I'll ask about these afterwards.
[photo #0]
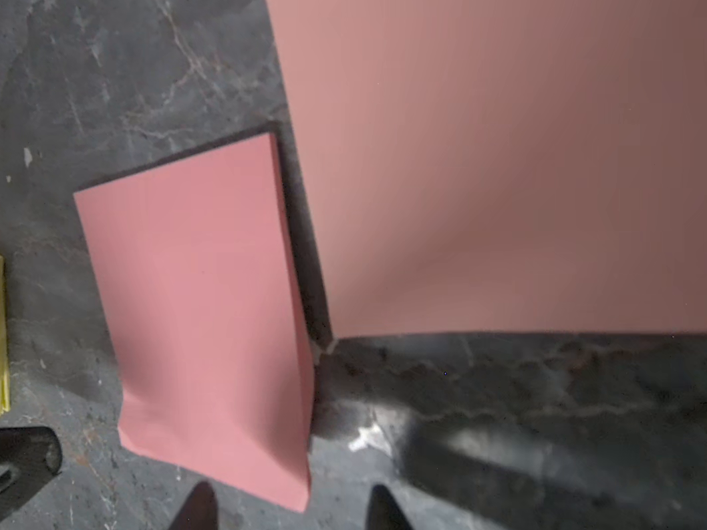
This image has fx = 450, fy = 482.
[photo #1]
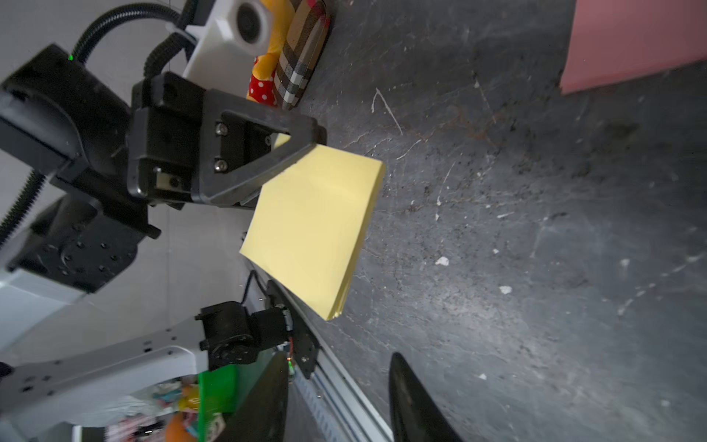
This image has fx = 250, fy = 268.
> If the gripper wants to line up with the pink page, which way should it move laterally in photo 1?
right
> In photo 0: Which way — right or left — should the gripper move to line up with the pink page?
right
